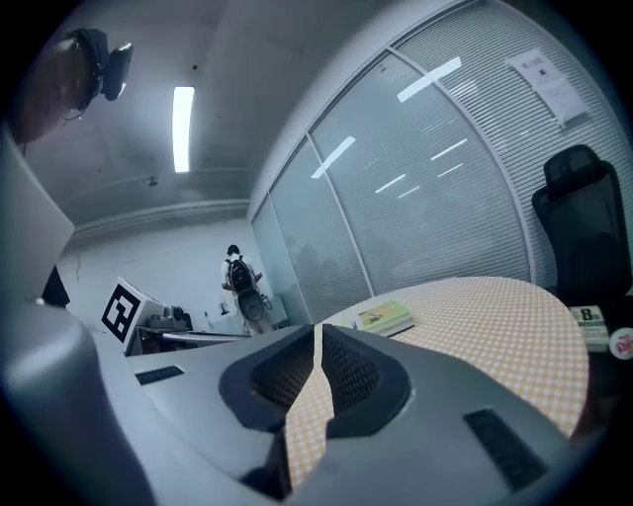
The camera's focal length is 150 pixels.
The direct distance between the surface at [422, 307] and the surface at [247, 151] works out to 319 centimeters.
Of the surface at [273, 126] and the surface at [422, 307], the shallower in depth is the surface at [422, 307].
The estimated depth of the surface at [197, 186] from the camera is 234 centimeters.
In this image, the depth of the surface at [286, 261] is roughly 211 centimeters.
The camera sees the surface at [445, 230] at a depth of 71 centimeters.
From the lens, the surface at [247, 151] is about 228 centimeters away.
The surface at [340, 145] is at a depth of 110 centimeters.
